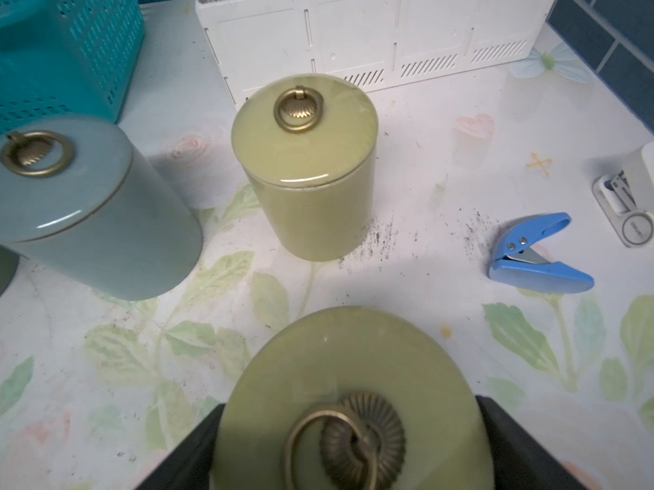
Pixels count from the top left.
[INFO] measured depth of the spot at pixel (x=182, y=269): 21 cm.
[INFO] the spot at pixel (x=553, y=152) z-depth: 24 cm.
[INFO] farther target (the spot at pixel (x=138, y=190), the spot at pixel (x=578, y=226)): The spot at pixel (x=578, y=226).
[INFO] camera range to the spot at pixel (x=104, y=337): 20 cm.
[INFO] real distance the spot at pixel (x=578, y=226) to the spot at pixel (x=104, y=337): 36 cm.
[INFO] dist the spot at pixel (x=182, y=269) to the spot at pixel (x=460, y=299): 20 cm.
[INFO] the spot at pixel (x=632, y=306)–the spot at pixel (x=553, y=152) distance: 14 cm.
